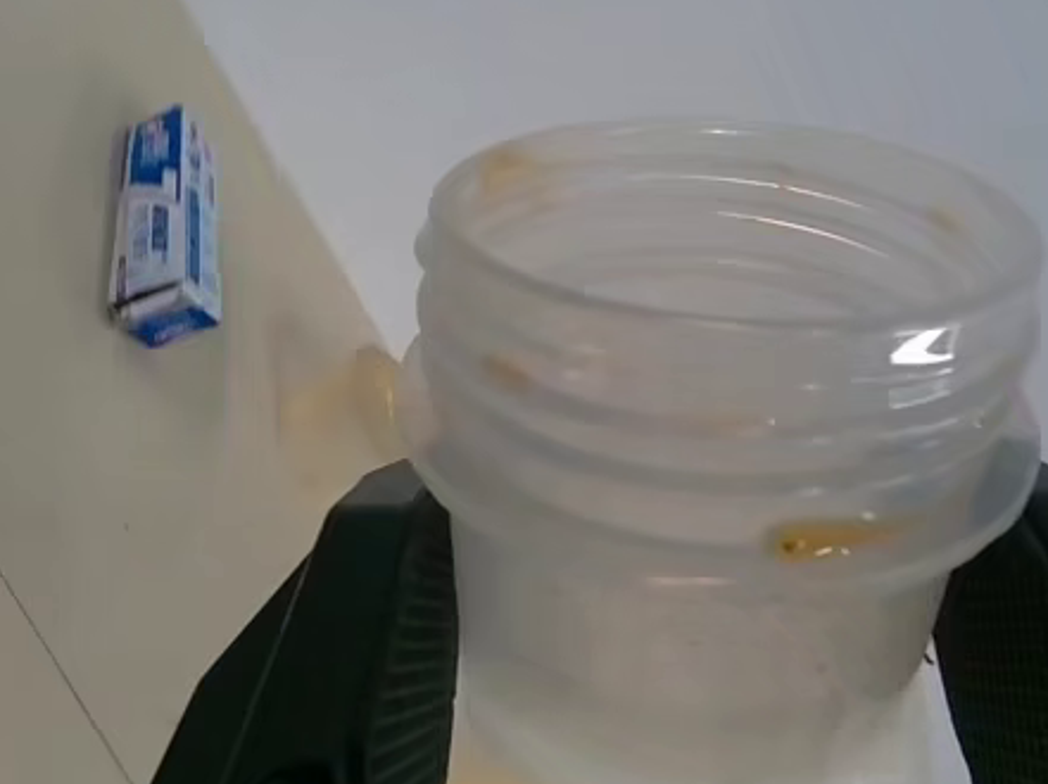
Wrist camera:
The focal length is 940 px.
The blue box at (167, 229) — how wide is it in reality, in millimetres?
Around 47 millimetres

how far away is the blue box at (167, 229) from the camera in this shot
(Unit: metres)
Around 0.437 metres

